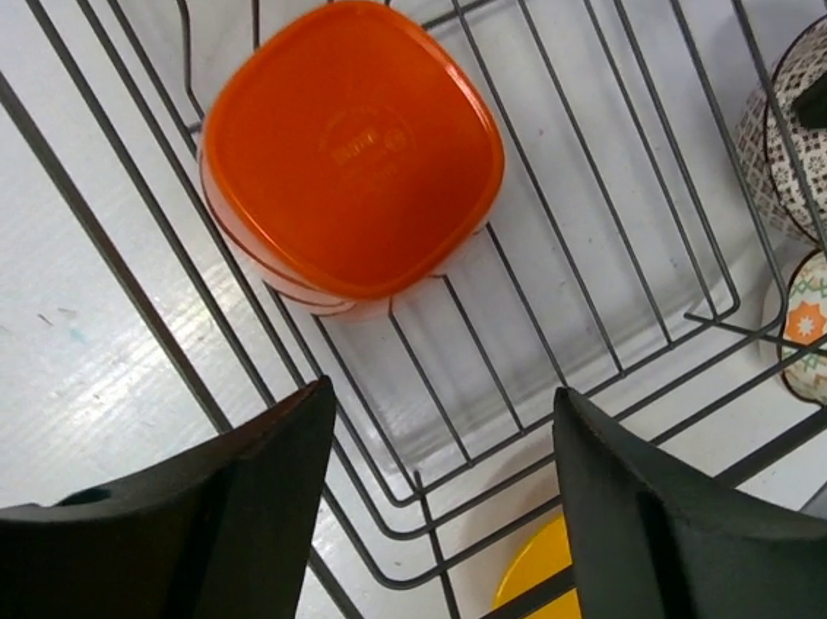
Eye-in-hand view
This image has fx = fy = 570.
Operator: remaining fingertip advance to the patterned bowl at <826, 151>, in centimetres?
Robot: 17.3
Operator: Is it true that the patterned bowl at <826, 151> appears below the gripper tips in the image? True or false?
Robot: False
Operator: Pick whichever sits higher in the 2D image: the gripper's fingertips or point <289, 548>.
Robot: The gripper's fingertips
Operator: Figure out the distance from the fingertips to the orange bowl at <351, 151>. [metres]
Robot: 0.082
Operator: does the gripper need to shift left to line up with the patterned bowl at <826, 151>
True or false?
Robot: False
